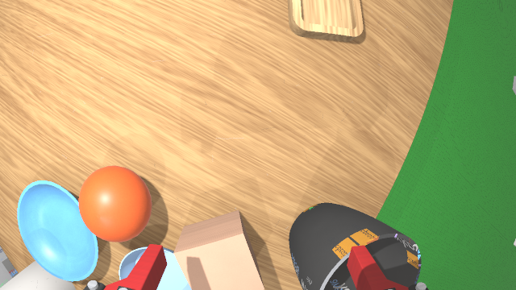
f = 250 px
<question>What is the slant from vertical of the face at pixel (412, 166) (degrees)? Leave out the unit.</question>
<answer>90</answer>
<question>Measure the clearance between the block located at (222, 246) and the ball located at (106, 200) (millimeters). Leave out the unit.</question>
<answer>26</answer>
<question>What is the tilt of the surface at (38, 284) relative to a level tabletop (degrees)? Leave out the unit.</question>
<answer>90</answer>
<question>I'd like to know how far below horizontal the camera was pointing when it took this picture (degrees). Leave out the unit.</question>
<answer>82</answer>
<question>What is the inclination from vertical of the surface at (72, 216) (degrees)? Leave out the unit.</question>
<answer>90</answer>
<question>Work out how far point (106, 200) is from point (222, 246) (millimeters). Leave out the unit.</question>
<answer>80</answer>
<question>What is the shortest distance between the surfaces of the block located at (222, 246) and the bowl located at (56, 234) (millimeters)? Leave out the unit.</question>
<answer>73</answer>
